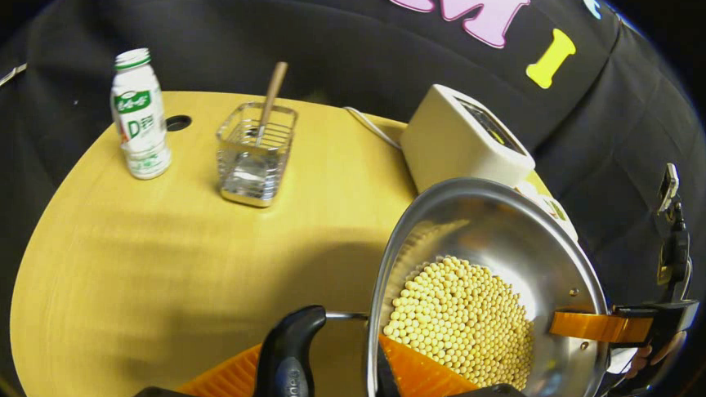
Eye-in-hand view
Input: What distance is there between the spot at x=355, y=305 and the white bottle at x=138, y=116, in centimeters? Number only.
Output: 34.3
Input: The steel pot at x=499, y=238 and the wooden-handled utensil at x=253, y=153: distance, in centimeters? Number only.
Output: 25.9
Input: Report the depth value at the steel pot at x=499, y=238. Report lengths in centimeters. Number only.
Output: 22.4
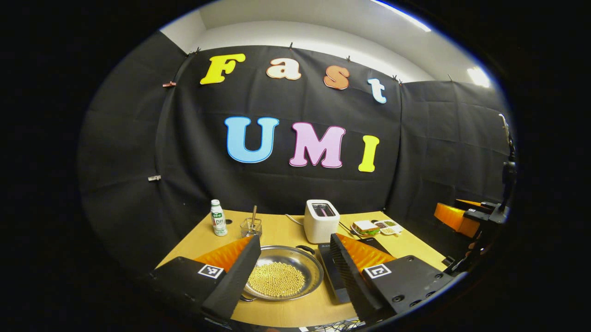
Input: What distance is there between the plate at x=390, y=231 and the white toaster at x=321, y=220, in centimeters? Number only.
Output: 41.4
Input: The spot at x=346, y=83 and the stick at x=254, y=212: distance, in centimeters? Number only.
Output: 112.7
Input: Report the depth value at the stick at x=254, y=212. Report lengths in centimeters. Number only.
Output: 63.7
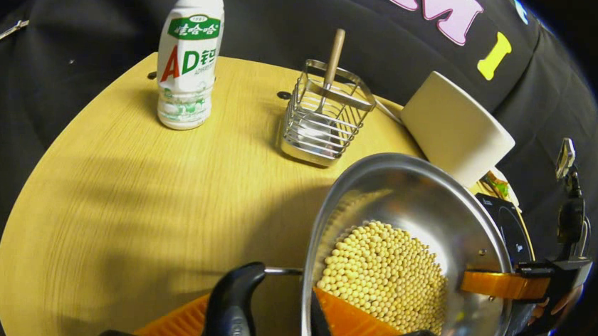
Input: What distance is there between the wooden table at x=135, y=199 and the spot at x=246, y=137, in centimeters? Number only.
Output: 14.8
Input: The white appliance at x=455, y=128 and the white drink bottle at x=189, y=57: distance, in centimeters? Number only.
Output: 41.7
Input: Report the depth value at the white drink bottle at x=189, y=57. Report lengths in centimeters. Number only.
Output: 16.9
